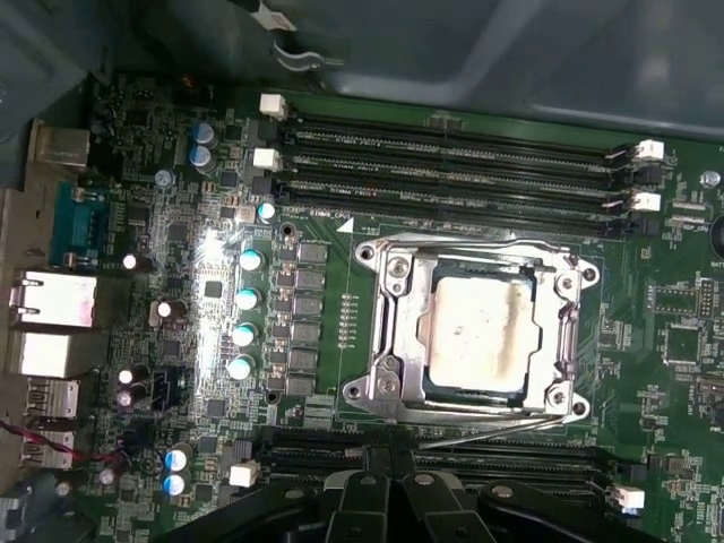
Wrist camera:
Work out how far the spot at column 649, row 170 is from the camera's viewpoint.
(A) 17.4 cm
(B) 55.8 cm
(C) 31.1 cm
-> (A)
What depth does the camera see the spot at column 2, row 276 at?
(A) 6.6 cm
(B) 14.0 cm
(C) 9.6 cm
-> (B)
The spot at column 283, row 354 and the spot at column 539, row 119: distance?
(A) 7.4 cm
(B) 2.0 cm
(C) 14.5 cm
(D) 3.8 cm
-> (C)
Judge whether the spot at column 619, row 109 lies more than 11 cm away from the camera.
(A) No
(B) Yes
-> (B)
